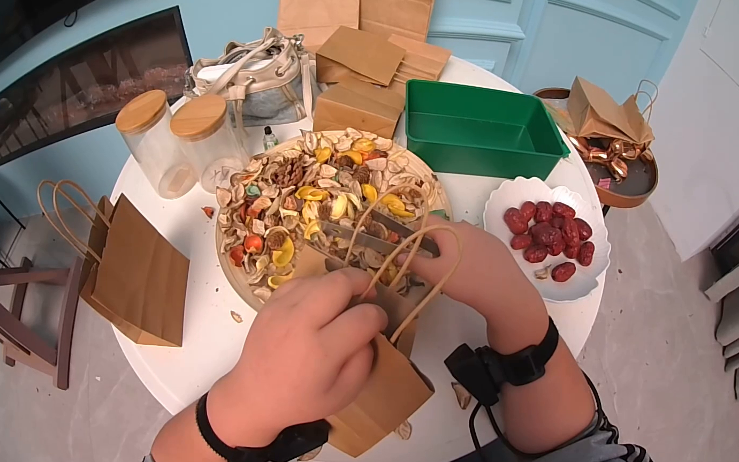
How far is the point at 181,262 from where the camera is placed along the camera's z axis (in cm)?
38.2

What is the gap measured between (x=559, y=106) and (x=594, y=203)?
19.99 inches

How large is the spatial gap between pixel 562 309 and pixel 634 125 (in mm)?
678

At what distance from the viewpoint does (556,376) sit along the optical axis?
24.5 centimetres

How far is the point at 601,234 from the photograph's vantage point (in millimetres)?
380

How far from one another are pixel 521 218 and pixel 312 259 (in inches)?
11.00

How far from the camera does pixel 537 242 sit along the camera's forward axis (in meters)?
0.379

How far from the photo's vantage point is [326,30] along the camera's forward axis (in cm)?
68.2

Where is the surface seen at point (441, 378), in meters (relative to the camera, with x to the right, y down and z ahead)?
(0.076, 0.164, 0.331)

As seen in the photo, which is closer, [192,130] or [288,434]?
[288,434]

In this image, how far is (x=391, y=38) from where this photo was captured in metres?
0.640

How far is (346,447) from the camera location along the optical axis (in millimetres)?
257

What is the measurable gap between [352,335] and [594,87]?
0.936 metres

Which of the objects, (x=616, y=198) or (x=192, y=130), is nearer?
(x=192, y=130)

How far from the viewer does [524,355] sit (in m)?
0.252

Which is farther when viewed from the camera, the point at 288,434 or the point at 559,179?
the point at 559,179

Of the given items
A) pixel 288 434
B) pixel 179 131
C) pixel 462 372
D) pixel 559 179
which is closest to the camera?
pixel 288 434

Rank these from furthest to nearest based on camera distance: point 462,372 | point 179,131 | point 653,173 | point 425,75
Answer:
point 653,173, point 425,75, point 179,131, point 462,372

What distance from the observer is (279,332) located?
0.186 meters

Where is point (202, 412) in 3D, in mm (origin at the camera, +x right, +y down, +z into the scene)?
(-134, 145, 207)

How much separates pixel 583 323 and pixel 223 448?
428mm

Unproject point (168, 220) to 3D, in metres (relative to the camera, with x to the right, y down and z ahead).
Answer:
(-0.309, -0.010, 0.438)

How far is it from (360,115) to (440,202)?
0.170 meters
